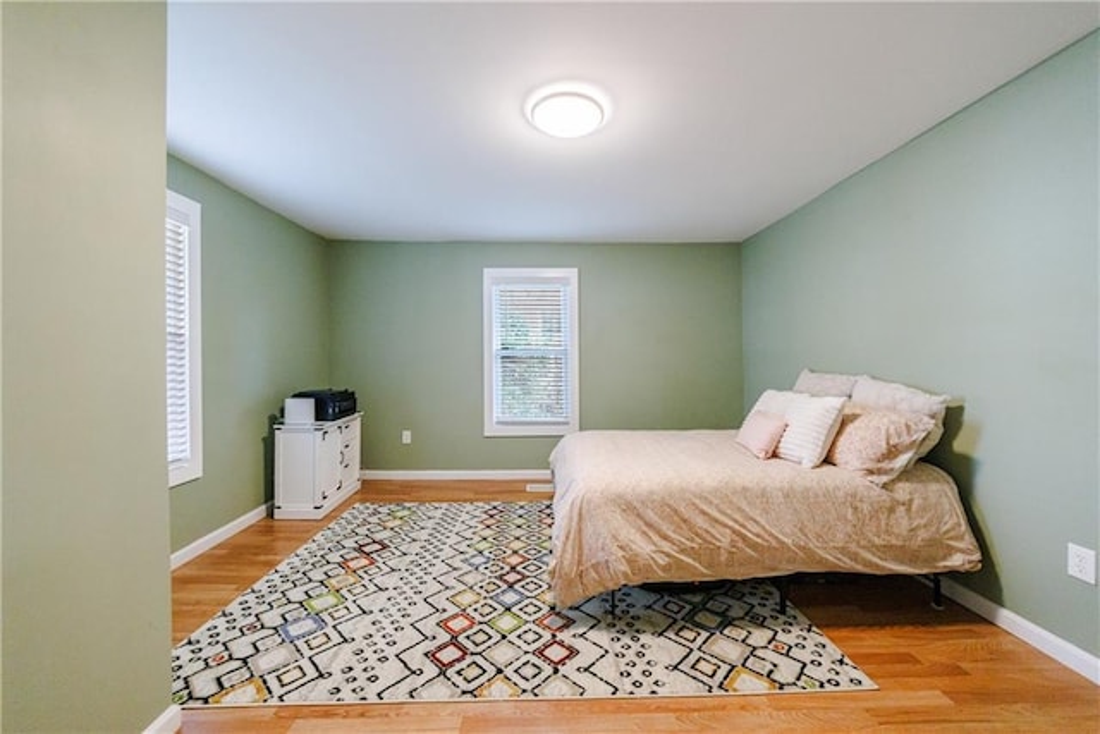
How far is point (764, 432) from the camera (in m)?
2.496
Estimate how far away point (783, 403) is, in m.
2.797
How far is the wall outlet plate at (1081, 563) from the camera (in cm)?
167.2
